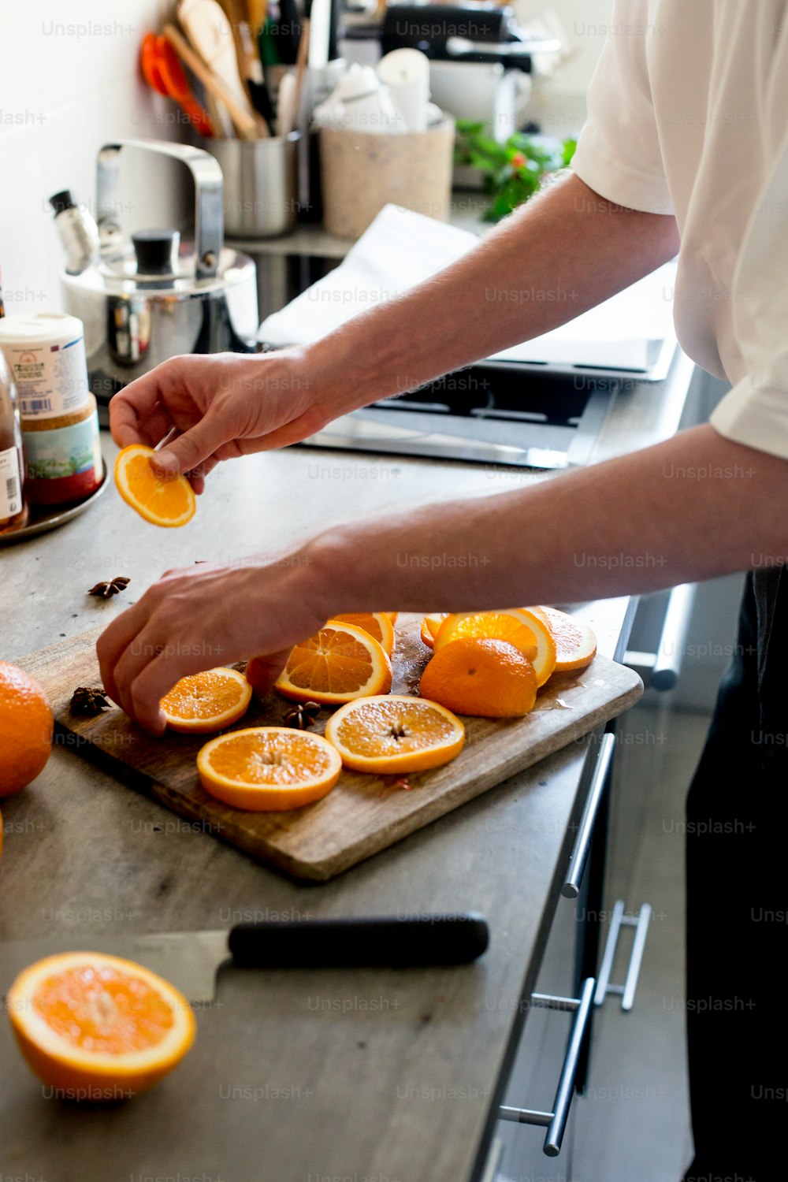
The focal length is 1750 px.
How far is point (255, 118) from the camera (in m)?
1.887
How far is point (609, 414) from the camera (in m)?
1.573
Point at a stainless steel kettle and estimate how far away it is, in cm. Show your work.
Position in the image: (160, 281)
Opposite edges: (105, 421), (188, 146)
Size in the image = √((188 - 105)² + (421 - 146)²) = 287 px
Physical size ≈ 25.1 cm
Depth = focal length × physical size / size in the image = 1750 × 25.1 / 287 = 153.0 cm
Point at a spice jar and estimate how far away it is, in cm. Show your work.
Position in the image: (63, 456)
Opposite edges: (45, 503), (91, 394)
Size in the image = √((91 - 45)² + (503 - 394)²) = 118 px
Physical size ≈ 9.5 cm
Depth = focal length × physical size / size in the image = 1750 × 9.5 / 118 = 140.9 cm
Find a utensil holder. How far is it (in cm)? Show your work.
Position in the image: (384, 175)
Opposite edges: (323, 188), (452, 157)
Size in the image = √((452 - 323)² + (188 - 157)²) = 133 px
Physical size ≈ 14.7 cm
Depth = focal length × physical size / size in the image = 1750 × 14.7 / 133 = 193.4 cm
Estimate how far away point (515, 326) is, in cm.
130.3
